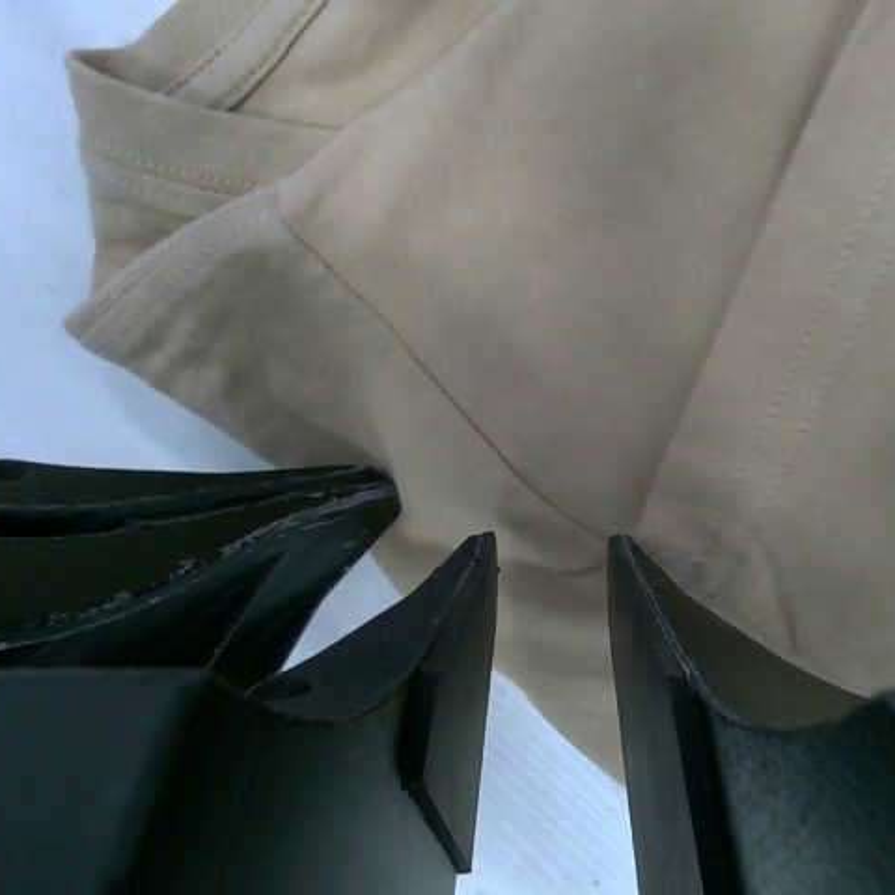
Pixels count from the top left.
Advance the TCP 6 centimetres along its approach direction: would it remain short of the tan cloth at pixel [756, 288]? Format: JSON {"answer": false}
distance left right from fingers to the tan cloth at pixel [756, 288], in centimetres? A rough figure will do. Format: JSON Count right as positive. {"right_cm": 4}
